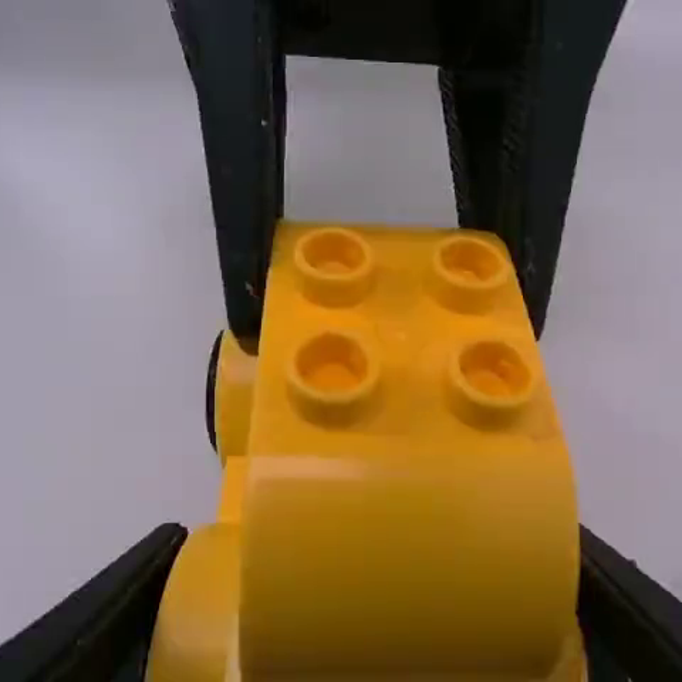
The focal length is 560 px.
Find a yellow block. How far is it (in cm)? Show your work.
Position in the image: (409, 550)
Endpoints: (247, 451), (567, 461)
Size in the image = sqrt((567 - 247)^2 + (461 - 451)^2) = 320 px
Actual size ≈ 3.3 cm
Depth = focal length * actual size / size in the image = 560 * 3.3 / 320 = 5.8 cm
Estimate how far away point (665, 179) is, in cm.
19.0
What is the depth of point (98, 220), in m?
0.18
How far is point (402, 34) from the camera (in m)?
0.12
